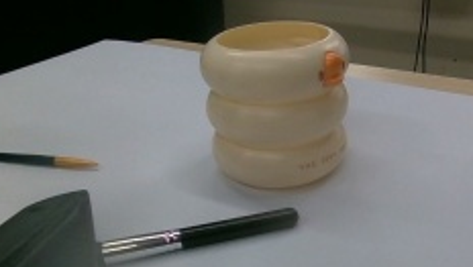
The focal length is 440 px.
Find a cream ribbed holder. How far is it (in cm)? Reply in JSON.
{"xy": [274, 62], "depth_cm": 27.2}
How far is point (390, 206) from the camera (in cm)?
29.7
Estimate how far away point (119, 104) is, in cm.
48.1
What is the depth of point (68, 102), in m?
0.498
